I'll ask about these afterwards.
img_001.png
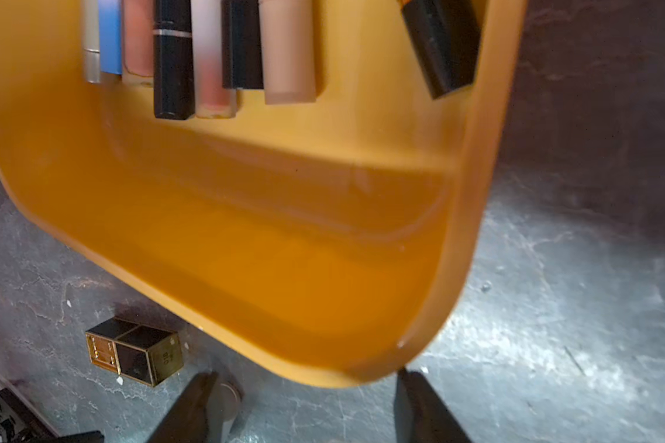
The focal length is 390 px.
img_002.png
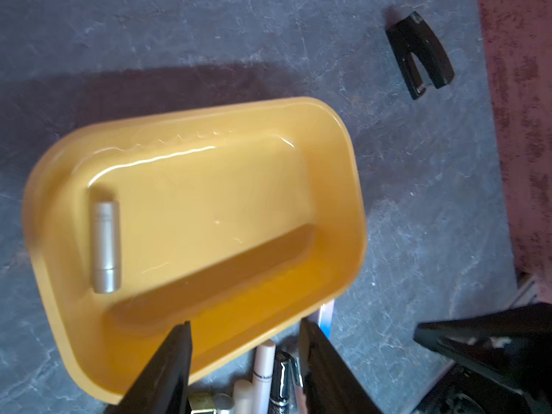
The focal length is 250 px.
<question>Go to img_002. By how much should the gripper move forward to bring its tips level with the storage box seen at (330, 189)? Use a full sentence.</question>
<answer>Along the tool axis, the storage box seen at (330, 189) sits beyond the tool tip by 17.2 centimetres.</answer>
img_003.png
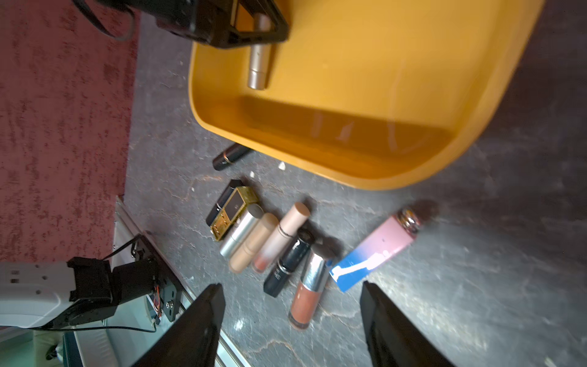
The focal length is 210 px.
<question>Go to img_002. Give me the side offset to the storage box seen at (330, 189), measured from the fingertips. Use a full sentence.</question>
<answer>The left-right offset of the storage box seen at (330, 189) with respect to the end effector is 8.8 centimetres to the right.</answer>
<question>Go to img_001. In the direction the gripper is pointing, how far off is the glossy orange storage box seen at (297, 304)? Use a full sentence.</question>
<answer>Along the tool axis, the glossy orange storage box seen at (297, 304) sits beyond the tool tip by 4.1 centimetres.</answer>
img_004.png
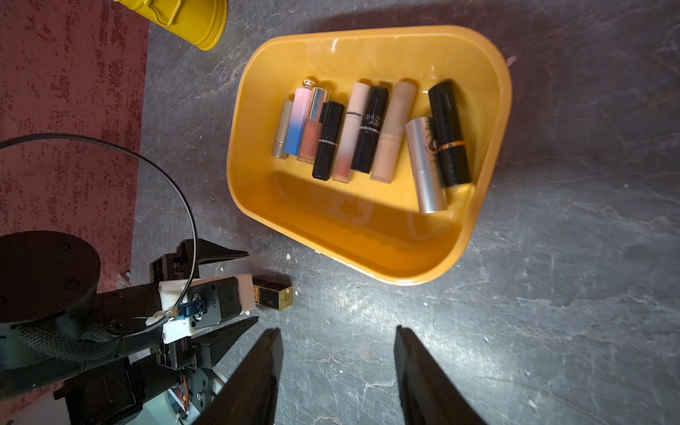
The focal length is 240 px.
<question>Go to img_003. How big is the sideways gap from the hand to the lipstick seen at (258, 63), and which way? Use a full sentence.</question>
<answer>I need to move sideways to line up with the lipstick seen at (258, 63), and the move is 3.5 centimetres to the left.</answer>
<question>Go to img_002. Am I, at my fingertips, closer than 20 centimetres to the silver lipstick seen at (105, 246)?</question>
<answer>yes</answer>
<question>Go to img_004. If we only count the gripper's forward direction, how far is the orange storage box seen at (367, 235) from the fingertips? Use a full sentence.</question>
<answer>The axial distance from the jaws to the orange storage box seen at (367, 235) is 14.5 centimetres.</answer>
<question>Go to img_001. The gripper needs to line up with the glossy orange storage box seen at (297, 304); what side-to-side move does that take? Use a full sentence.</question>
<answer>Seen from the wrist camera, the glossy orange storage box seen at (297, 304) is offset from the fingertips by 0.3 centimetres to the left.</answer>
